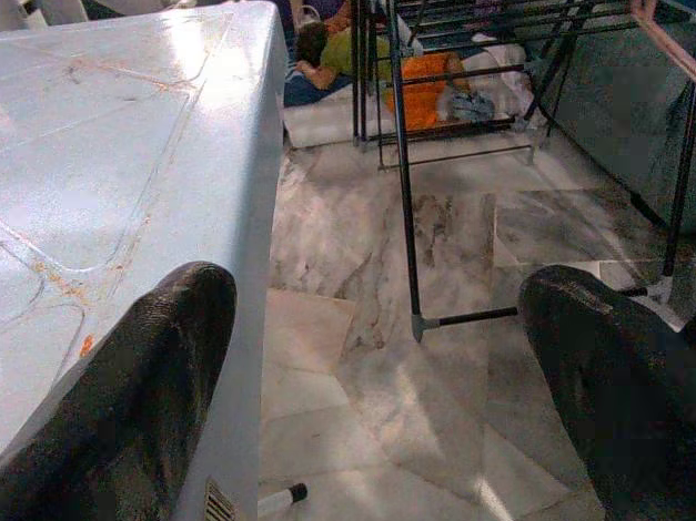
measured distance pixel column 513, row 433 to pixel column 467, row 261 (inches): 16.8
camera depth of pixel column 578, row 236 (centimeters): 112.7
